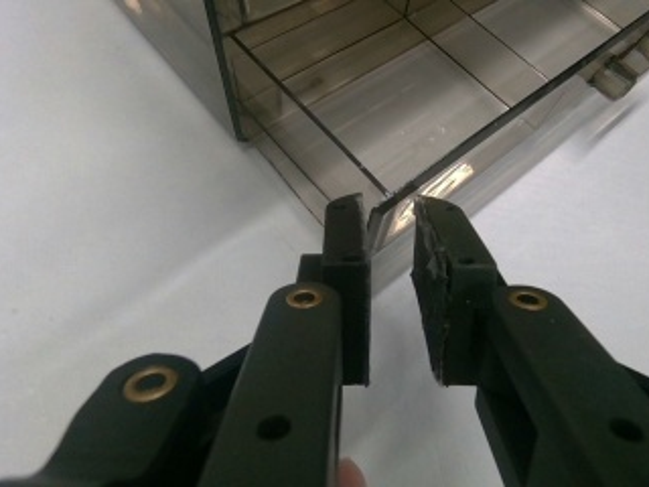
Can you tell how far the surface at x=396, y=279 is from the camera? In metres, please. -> Roughly 0.113 m from the viewpoint.
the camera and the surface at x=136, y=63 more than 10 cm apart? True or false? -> True
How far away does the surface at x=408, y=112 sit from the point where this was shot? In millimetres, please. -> It's about 149 mm away.
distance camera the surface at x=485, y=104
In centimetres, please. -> The surface at x=485, y=104 sits about 15.2 cm away.
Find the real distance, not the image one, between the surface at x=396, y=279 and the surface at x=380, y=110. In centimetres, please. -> roughly 6.5 cm
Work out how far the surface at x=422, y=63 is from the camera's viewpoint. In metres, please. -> I'd estimate 0.159 m.
